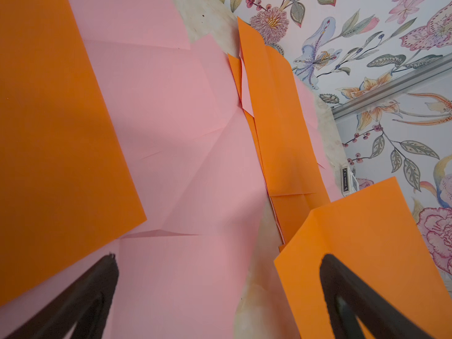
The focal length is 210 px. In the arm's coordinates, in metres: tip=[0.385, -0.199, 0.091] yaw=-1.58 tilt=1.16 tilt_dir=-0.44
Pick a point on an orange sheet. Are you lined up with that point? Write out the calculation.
Orange sheet: pixel (31, 192)
Where the gripper would land if lowered straight down: (142, 270)
Offset right in the image ≈ -0.073 m
Offset up in the image ≈ 0.035 m
Image right, in the arm's axes = (cos(yaw), sin(yaw)) = (cos(-1.58), sin(-1.58)) = (-0.009, -1.000)
Image up, in the arm's axes = (-sin(yaw), cos(yaw)) = (1.000, -0.009)
Move = offset right × image right + offset up × image up = -0.073 × (-0.009, -1.000) + 0.035 × (1.000, -0.009) = (0.036, 0.073) m
Target = tip + move = (0.385, -0.199) + (0.036, 0.073) = (0.421, -0.126) m
Distance to move = √(0.036² + 0.073²) = 0.081 m
Lined up (within 0.02 m)? 0.081 ≥ 0.02, so no
